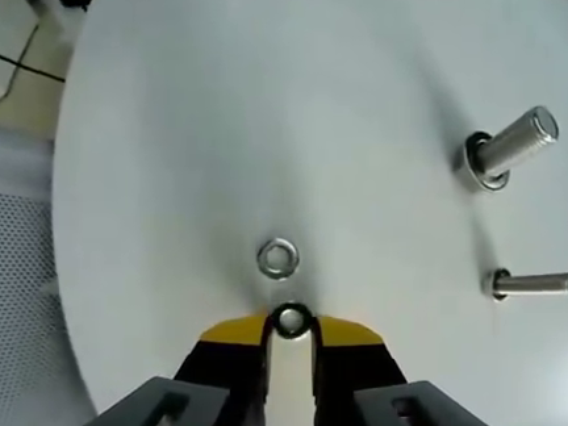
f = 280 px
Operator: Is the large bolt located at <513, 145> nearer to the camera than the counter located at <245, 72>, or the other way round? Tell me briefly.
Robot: That would be the large bolt.
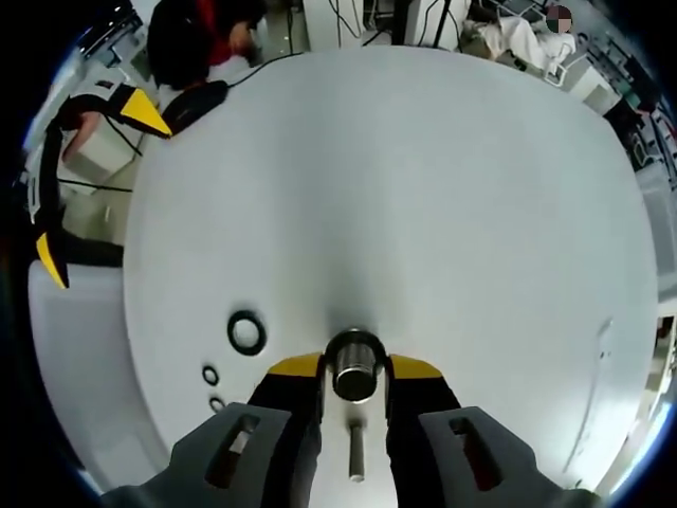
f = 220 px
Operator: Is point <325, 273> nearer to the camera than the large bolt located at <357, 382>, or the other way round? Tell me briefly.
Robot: That would be the large bolt located at <357, 382>.
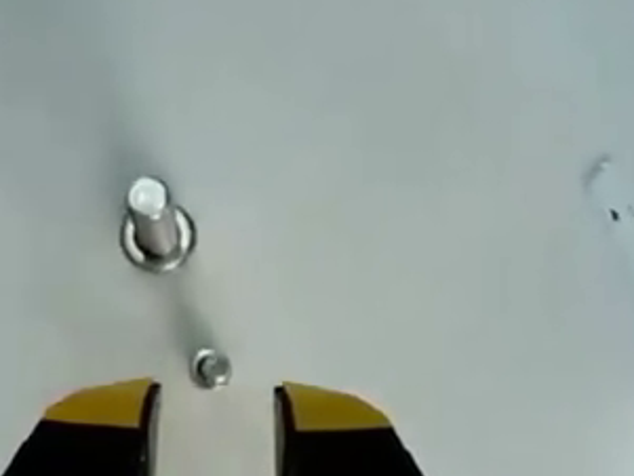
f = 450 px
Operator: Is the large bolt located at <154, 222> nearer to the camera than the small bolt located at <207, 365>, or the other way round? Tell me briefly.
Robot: That would be the large bolt.
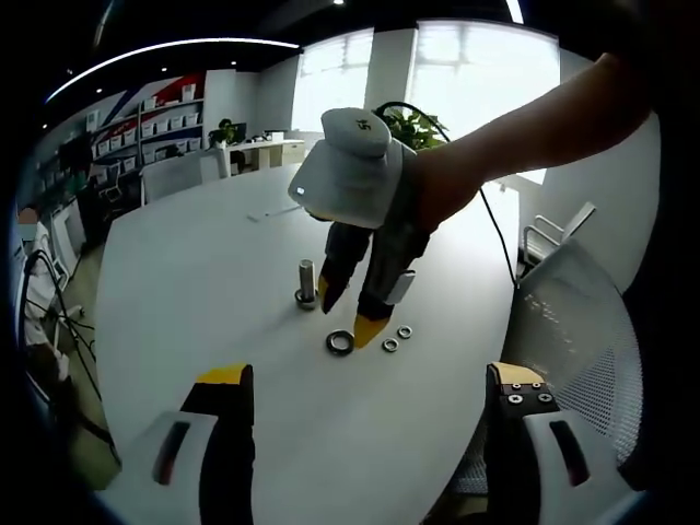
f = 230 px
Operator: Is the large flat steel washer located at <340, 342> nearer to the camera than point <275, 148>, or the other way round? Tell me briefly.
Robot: That would be the large flat steel washer located at <340, 342>.
